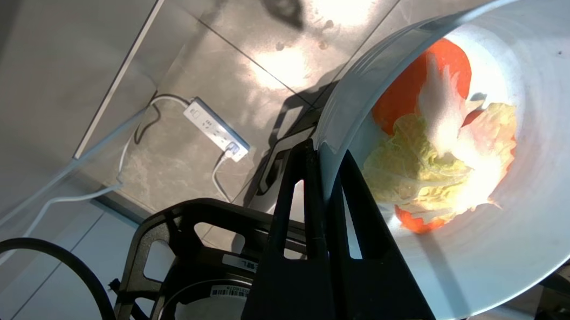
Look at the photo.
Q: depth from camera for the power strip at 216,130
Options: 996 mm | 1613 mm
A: 996 mm
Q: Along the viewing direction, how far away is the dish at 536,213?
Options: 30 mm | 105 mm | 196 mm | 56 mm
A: 196 mm
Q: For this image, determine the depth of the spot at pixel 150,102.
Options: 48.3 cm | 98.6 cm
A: 98.6 cm
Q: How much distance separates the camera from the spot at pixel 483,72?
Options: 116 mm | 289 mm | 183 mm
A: 183 mm
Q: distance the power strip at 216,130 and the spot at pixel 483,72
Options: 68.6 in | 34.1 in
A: 34.1 in
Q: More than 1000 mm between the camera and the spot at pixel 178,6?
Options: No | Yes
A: No
